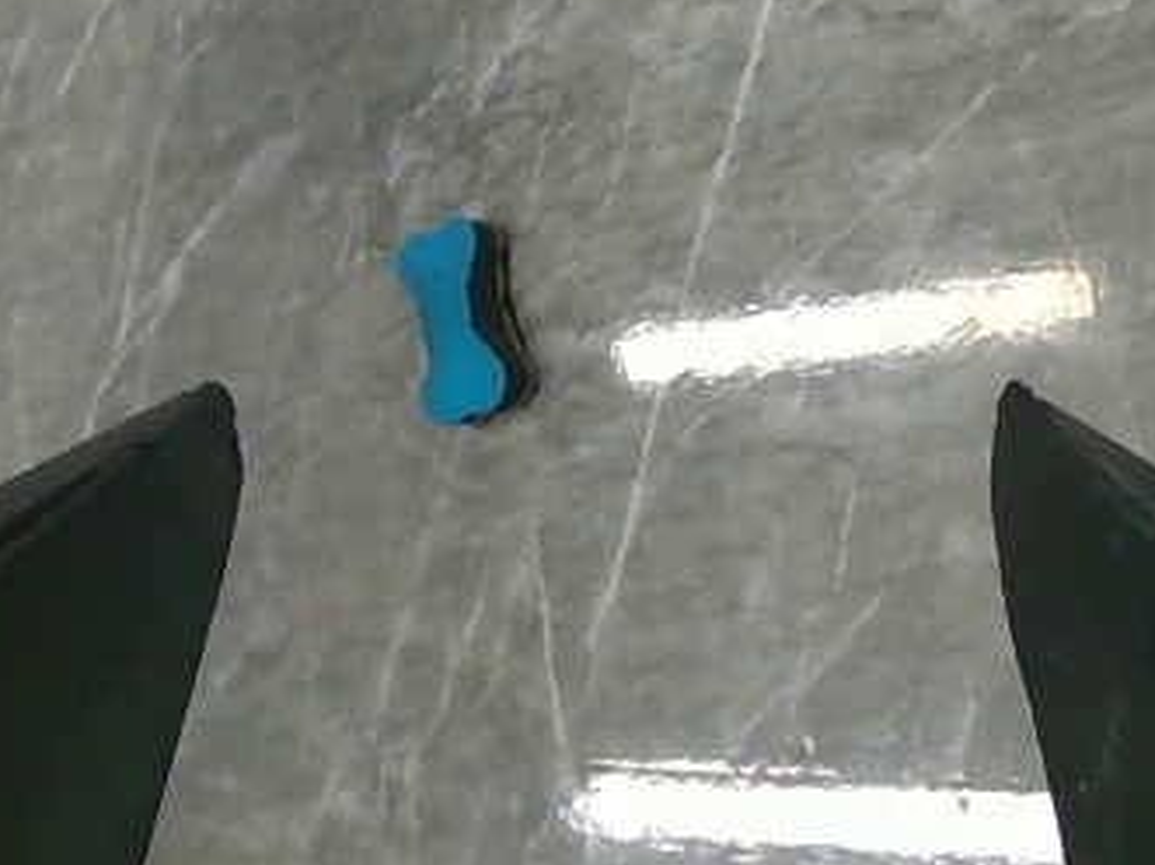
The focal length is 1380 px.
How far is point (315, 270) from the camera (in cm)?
55.3
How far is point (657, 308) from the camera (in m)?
0.465
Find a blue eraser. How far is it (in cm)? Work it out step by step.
Position in the image: (455, 263)
Edges: (444, 222), (484, 420)
Span in pixels = √((484 − 444)² + (420 − 222)²) = 202 px
Actual span ≈ 7.3 cm
Depth = focal length × actual span ÷ span in pixels = 1380 × 7.3 ÷ 202 = 49.9 cm
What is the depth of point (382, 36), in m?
0.551
